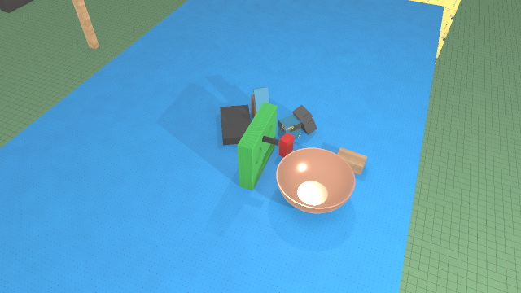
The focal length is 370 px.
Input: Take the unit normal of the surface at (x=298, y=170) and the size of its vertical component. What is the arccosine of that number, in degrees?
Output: About 45 degrees.
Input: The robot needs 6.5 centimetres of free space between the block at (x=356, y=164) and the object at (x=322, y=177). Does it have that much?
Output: No.
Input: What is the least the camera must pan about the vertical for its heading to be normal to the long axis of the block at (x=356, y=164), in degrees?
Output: About 28 degrees.
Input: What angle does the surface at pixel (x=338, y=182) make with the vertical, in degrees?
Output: About 45 degrees.
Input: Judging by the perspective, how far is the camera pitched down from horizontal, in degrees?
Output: About 46 degrees.
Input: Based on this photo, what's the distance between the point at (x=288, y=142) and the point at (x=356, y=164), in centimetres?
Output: About 18.9 centimetres.
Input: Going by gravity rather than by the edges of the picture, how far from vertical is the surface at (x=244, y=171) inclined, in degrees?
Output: About 0 degrees.
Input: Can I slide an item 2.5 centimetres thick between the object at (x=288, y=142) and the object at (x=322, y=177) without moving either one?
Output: Yes.
